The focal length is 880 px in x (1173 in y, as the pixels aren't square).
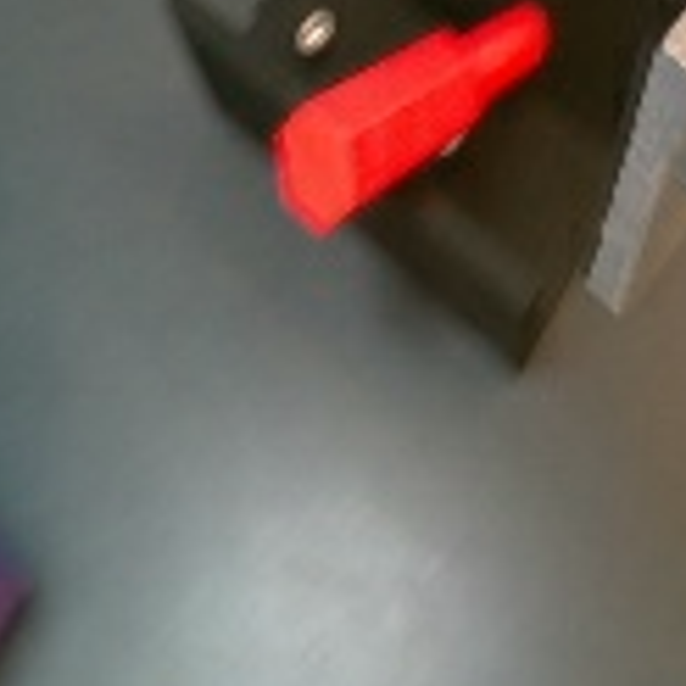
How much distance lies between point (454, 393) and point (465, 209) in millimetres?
41

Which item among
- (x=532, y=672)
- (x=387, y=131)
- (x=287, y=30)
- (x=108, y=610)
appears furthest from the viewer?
(x=287, y=30)

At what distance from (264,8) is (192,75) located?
0.030m

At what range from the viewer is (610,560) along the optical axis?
0.784 ft

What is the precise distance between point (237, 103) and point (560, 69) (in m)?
0.097

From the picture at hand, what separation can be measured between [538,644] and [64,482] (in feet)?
0.463

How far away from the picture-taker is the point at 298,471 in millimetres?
257

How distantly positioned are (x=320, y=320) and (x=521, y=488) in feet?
0.228

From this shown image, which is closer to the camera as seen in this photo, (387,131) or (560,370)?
(387,131)

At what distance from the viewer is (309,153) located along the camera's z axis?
189 mm

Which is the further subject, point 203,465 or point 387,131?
point 203,465

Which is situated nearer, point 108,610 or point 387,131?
point 387,131

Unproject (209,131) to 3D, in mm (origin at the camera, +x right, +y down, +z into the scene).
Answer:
(-44, -52, 285)

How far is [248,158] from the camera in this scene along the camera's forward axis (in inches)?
11.05

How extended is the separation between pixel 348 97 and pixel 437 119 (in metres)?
0.028

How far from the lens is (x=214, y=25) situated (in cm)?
23.7

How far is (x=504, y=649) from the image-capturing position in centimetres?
23.8

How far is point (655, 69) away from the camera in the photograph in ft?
0.331

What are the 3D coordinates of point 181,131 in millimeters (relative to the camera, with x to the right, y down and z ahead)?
(-53, -53, 286)

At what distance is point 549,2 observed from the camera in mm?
250

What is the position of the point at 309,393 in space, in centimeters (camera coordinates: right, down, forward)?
(-1.0, 1.1, 26.1)

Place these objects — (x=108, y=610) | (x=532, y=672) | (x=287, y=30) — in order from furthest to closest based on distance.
(x=287, y=30)
(x=108, y=610)
(x=532, y=672)

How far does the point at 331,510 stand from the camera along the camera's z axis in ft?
0.830
